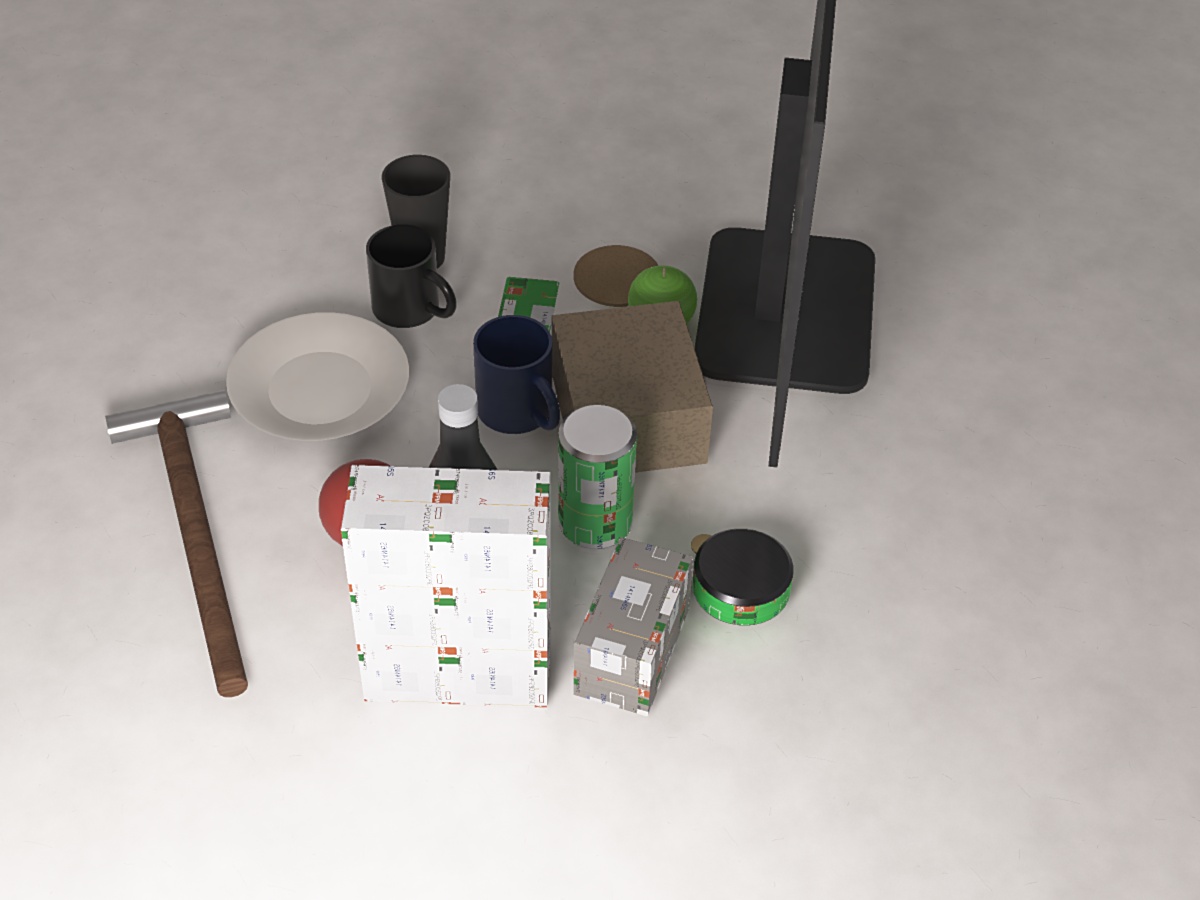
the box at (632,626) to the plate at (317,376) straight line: 46 cm
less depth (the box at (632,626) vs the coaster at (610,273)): The box
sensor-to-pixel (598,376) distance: 161 cm
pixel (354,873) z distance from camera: 136 cm
